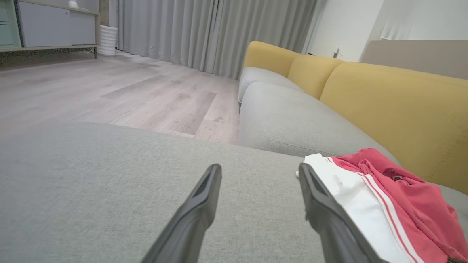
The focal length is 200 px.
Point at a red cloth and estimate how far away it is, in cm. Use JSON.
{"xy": [428, 217], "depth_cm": 27.1}
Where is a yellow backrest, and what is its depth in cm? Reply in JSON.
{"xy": [441, 119], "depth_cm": 66.0}
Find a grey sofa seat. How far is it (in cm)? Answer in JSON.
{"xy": [289, 125], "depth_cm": 68.5}
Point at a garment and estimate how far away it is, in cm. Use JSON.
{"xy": [405, 218], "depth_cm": 26.3}
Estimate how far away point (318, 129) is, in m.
0.71
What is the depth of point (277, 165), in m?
0.36
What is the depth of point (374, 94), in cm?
100.3
